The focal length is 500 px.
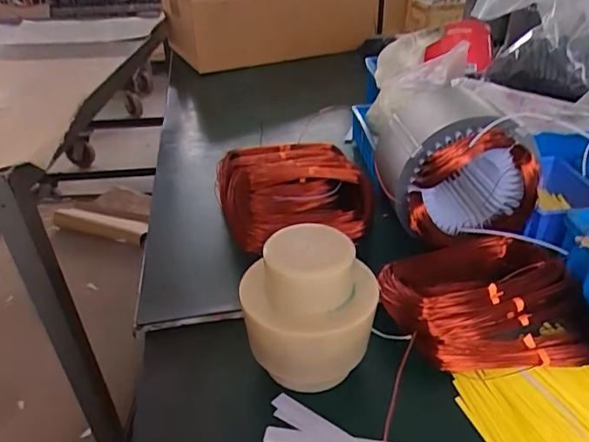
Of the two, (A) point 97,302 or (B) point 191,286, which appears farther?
(A) point 97,302

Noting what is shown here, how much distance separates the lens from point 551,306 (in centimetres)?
44.5

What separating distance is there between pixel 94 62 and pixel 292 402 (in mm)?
1049

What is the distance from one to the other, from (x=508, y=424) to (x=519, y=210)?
0.824ft

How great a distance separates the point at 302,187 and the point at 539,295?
1.051 feet

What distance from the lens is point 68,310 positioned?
0.81 m

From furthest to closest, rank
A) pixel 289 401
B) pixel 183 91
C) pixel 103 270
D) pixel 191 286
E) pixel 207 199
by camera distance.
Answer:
pixel 103 270
pixel 183 91
pixel 207 199
pixel 191 286
pixel 289 401

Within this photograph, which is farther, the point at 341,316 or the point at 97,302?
the point at 97,302

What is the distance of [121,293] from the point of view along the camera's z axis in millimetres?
1488

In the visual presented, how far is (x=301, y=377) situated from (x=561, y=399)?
20.9 centimetres

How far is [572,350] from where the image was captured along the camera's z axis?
1.396 ft

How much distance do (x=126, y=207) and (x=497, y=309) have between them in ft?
5.52

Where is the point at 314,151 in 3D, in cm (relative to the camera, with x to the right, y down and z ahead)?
(2.7, -9.4, 68.6)

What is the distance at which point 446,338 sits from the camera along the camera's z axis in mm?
432

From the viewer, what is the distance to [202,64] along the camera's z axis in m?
1.55

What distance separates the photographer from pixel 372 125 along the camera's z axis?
0.80 m

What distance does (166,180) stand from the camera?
815mm

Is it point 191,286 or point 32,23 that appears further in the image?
point 32,23

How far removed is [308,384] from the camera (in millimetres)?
405

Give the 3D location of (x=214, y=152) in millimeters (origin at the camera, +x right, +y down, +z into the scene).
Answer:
(-139, -118, 875)

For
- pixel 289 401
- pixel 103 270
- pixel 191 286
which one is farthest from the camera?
pixel 103 270

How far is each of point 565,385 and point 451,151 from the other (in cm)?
23.3

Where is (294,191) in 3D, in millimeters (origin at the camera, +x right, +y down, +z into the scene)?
(0, -38, 662)
